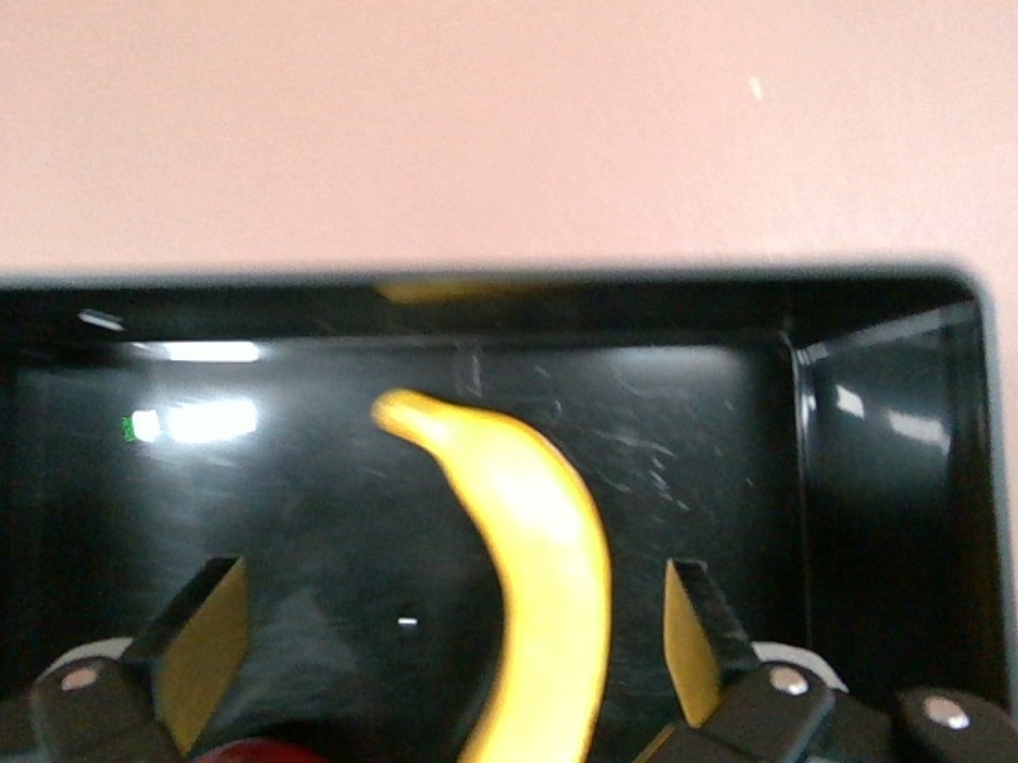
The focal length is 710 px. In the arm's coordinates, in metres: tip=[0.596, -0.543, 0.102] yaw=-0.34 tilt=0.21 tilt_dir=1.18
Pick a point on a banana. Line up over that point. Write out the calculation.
Banana: pixel (542, 552)
Going straight down, the gripper lands at: (473, 529)
Error right in the picture ≈ 0.024 m
Error up in the picture ≈ -0.002 m
Picture right, in the arm's axes = (cos(yaw), sin(yaw)) = (cos(-0.34), sin(-0.34)) = (0.943, -0.333)
Picture up, in the arm's axes = (-sin(yaw), cos(yaw)) = (0.333, 0.943)
Move = error right · picture right + error up · picture up = 0.024 · (0.943, -0.333) + (-0.002) · (0.333, 0.943) = (0.022, -0.010) m
Goal = tip + move = (0.596, -0.543) + (0.022, -0.010) = (0.618, -0.553) m
Length of the move = √(0.022² + (-0.010)²) = 0.024 m
Lined up to begin with (within 0.02 m)? 0.024 ≥ 0.02, so no
